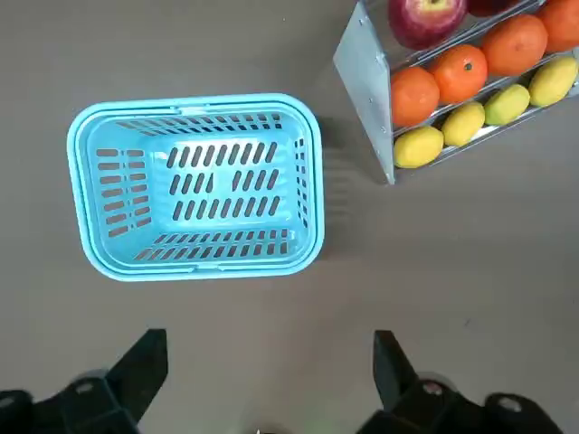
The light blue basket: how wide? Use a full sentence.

The width across the light blue basket works out to 12.6 in.

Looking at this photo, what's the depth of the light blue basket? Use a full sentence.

The light blue basket is at a depth of 17.1 in.

